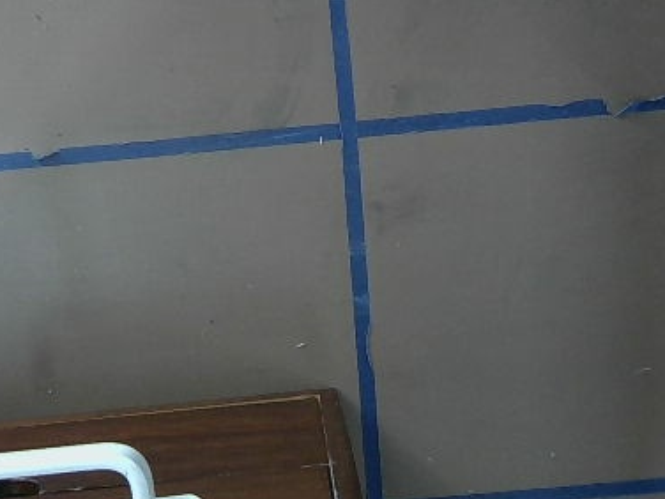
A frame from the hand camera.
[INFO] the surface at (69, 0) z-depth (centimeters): 46.4
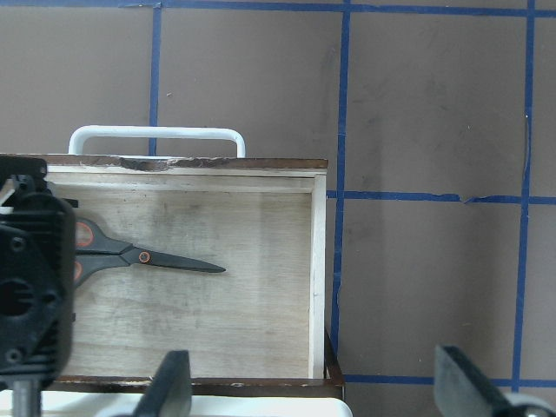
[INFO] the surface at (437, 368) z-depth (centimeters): 14.4
